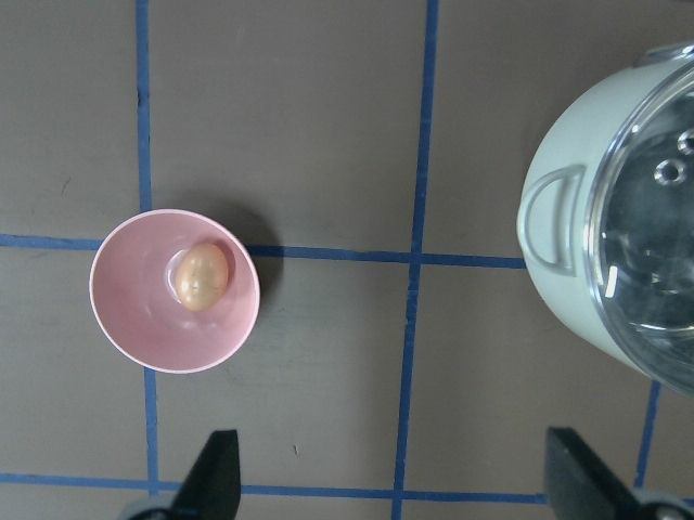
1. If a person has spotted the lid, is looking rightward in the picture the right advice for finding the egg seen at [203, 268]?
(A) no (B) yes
(A)
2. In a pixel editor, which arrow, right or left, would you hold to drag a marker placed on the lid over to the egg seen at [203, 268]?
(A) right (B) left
(B)
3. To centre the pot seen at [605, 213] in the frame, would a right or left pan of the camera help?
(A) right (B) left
(A)
